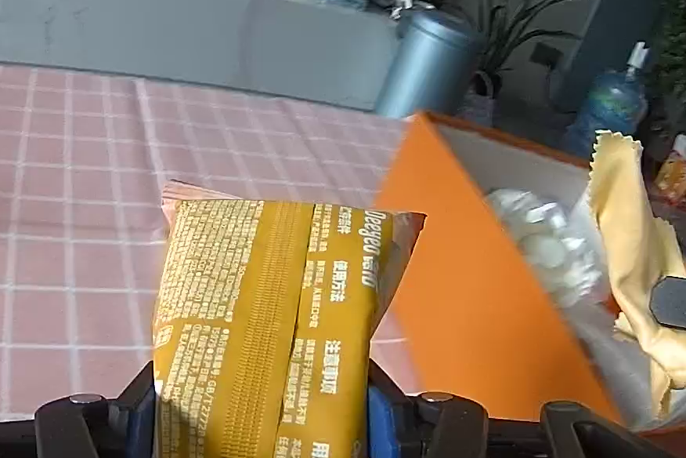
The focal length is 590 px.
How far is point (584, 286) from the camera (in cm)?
33.1
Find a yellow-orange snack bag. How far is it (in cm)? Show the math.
Location: (273, 296)
Opposite edges: (155, 348), (366, 376)
Size in the image = sqrt((366 - 155)**2 + (376 - 348)**2) = 213 px
Real size ~ 4.6 cm
Depth = focal length * real size / size in the image = 590 * 4.6 / 213 = 12.7 cm
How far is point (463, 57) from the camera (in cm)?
155.0
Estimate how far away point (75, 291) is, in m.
0.34
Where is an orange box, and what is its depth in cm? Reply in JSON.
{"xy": [482, 328], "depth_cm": 30.9}
